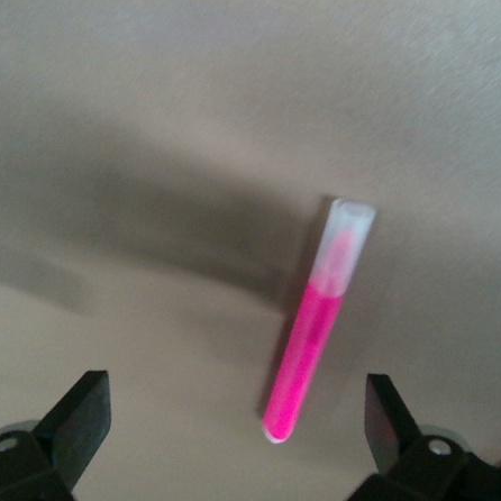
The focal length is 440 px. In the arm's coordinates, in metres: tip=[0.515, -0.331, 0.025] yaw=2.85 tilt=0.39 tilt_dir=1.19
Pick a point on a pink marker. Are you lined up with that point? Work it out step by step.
Pink marker: pixel (349, 219)
Going straight down, the gripper lands at: (244, 337)
Gap right in the picture ≈ 0.042 m
Gap up in the picture ≈ 0.063 m
Picture right, in the arm's axes = (cos(yaw), sin(yaw)) = (cos(2.85), sin(2.85)) = (-0.958, 0.287)
Picture up, in the arm's axes = (-sin(yaw), cos(yaw)) = (-0.287, -0.958)
Move = gap right × picture right + gap up × picture up = 0.042 × (-0.958, 0.287) + 0.063 × (-0.287, -0.958) = (-0.058, -0.048) m
New position = tip + move = (0.515, -0.331) + (-0.058, -0.048) = (0.457, -0.379) m
Length of the move = √((-0.058)² + (-0.048)²) = 0.075 m
Lined up (within 0.02 m)? 0.075 ≥ 0.02, so no
